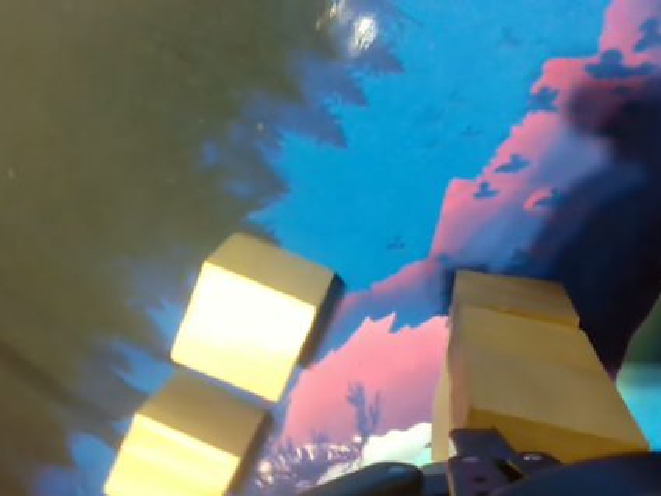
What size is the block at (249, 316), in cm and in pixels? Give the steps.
Physical size ≈ 7.9 cm
Opposite edges: (223, 382), (277, 248)
Size in the image = sqrt((277 - 223)^2 + (382 - 248)^2) = 144 px
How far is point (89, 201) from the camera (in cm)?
40.1
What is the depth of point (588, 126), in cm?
36.0
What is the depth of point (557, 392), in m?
0.251
